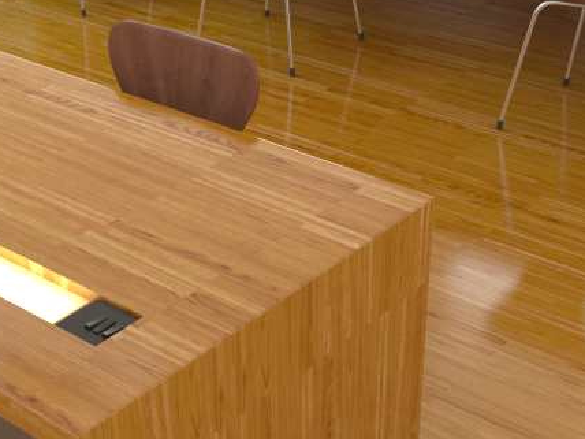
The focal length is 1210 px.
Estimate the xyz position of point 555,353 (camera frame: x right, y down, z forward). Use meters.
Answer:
(0.54, 0.28, 2.60)

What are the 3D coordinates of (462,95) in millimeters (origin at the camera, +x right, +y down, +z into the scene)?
(497, -364, 3743)

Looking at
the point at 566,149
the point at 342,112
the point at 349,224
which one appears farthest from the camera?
the point at 342,112

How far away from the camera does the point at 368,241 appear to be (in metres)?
1.83

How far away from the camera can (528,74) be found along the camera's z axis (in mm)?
3859

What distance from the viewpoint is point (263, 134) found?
354 cm

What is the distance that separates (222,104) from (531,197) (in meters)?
1.16

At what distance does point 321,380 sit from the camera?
1849mm

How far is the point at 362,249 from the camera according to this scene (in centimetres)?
182

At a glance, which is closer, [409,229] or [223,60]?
[409,229]

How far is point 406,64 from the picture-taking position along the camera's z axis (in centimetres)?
395

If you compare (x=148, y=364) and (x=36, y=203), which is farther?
(x=36, y=203)

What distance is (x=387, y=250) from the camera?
6.17ft

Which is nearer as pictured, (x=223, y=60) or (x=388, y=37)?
(x=223, y=60)

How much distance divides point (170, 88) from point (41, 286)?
0.72m

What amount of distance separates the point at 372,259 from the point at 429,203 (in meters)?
0.15

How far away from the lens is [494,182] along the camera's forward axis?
10.7ft

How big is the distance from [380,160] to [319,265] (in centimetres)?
164

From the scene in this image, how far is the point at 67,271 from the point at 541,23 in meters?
2.80

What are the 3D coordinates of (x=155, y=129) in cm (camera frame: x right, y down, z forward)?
(-25, -16, 218)

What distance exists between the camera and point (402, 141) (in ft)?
11.4

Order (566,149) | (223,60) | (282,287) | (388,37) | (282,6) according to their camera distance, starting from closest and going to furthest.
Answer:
(282,287), (223,60), (566,149), (388,37), (282,6)

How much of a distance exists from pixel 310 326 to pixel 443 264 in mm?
1187
